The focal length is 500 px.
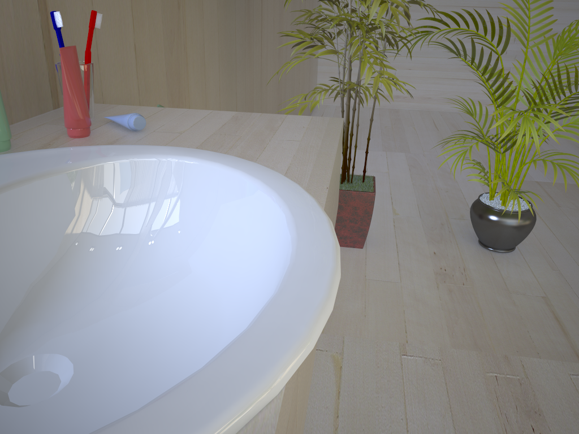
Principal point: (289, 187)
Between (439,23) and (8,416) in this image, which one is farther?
(439,23)

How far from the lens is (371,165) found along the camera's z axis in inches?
124

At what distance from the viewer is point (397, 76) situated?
19.6 ft

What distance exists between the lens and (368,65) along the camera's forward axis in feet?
19.6

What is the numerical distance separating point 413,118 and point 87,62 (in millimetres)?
5142

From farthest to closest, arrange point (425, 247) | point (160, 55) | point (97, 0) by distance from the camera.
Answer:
point (425, 247), point (160, 55), point (97, 0)

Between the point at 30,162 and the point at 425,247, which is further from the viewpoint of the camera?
the point at 425,247

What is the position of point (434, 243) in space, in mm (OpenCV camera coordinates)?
(626, 246, 2162)

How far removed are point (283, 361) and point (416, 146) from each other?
4464 millimetres

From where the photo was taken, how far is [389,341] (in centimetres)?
154

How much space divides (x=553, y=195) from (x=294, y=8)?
2.32 m

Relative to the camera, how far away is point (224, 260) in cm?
57

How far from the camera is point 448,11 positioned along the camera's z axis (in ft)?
18.5

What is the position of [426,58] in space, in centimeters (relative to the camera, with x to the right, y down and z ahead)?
(160, -150, 585)

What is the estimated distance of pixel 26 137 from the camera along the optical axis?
2.46 ft

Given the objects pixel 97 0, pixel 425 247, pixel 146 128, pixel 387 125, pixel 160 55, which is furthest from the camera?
pixel 387 125

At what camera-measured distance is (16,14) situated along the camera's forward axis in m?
0.81

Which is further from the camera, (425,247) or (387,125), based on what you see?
(387,125)

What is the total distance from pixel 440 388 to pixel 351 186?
0.89 m

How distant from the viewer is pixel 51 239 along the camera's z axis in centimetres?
58

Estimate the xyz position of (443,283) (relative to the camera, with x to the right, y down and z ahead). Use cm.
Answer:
(57, 36, 186)

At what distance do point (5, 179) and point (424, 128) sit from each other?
500 cm

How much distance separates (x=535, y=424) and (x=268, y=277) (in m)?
1.13
